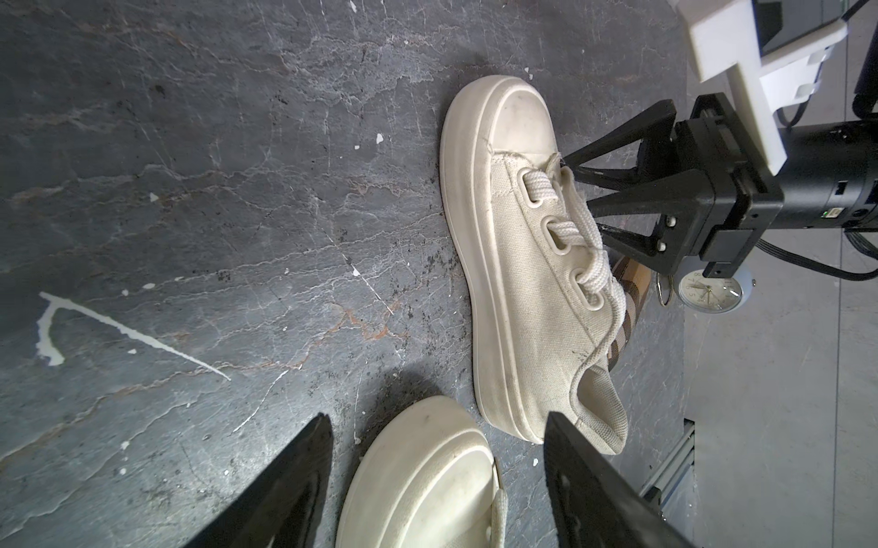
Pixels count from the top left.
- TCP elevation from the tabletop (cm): 9.8
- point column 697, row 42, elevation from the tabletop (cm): 12.6
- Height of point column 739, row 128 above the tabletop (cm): 13.5
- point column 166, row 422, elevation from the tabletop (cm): 0.0
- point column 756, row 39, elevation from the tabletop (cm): 14.5
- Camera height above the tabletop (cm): 17.3
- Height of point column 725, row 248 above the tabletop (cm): 13.0
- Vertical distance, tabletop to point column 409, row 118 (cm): 0.0
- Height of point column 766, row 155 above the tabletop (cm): 14.7
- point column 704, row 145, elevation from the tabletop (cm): 12.2
